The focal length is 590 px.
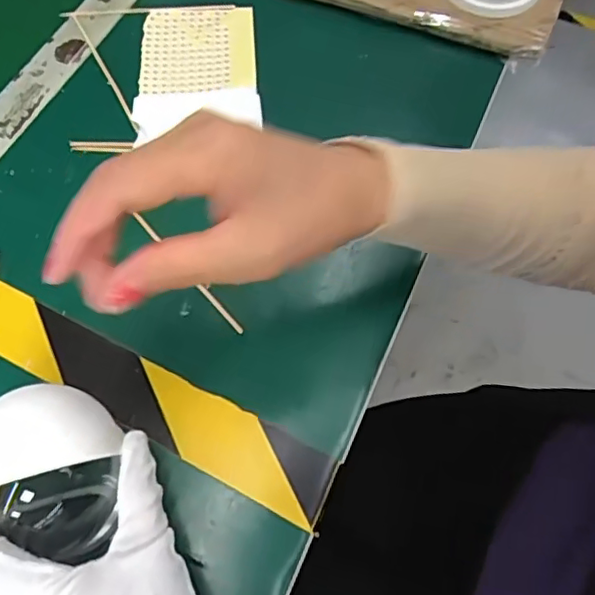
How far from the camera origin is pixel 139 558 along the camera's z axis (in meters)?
0.260

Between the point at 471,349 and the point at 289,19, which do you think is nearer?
the point at 289,19

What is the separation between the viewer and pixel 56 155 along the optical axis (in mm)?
405

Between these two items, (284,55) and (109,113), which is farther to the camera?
(284,55)

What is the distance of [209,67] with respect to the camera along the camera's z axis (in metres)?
0.442

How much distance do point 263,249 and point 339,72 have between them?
12.54 inches

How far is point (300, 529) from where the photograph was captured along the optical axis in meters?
0.320

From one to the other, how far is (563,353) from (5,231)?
111.3 centimetres

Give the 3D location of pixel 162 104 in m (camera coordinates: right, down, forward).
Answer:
(-0.102, -0.145, 0.422)

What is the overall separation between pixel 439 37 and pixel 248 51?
153 millimetres

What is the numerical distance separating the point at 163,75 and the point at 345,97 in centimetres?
15.8

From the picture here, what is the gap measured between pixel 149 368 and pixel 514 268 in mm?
215

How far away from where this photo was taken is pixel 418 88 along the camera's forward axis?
497 mm

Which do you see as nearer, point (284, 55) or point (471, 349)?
point (284, 55)

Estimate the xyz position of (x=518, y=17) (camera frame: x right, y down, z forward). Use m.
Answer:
(0.172, -0.219, 0.460)

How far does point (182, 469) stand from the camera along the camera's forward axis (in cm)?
32.7

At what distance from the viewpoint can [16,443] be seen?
10.04 inches

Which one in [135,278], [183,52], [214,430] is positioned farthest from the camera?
[183,52]

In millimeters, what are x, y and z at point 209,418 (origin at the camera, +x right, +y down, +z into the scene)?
(-51, 68, 342)

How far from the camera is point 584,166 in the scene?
1.064 feet

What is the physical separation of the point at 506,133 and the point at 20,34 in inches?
50.04

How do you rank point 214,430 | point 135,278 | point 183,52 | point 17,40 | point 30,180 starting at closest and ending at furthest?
point 135,278 < point 214,430 < point 30,180 < point 183,52 < point 17,40

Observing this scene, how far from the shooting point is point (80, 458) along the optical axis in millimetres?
259
